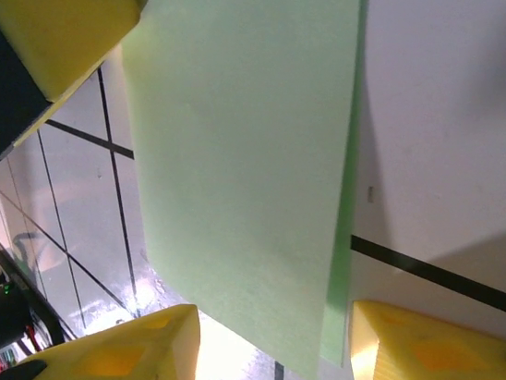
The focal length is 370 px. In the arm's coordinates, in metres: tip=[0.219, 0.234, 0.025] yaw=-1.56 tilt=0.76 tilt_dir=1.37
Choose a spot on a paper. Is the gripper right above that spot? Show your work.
Paper: at (239, 53)
Going straight down, the gripper lands at: (309, 294)
Error right in the picture ≈ -0.021 m
Error up in the picture ≈ 0.065 m
Picture right, in the arm's axes = (cos(yaw), sin(yaw)) = (cos(-1.56), sin(-1.56)) = (0.011, -1.000)
Picture up, in the arm's axes = (-sin(yaw), cos(yaw)) = (1.000, 0.011)
Move = error right · picture right + error up · picture up = -0.021 · (0.011, -1.000) + 0.065 · (1.000, 0.011) = (0.065, 0.022) m
Goal = tip + move = (0.219, 0.234) + (0.065, 0.022) = (0.284, 0.256) m
Length of the move = √(0.065² + 0.022²) = 0.069 m
Lined up (within 0.02 m)? 0.069 ≥ 0.02, so no
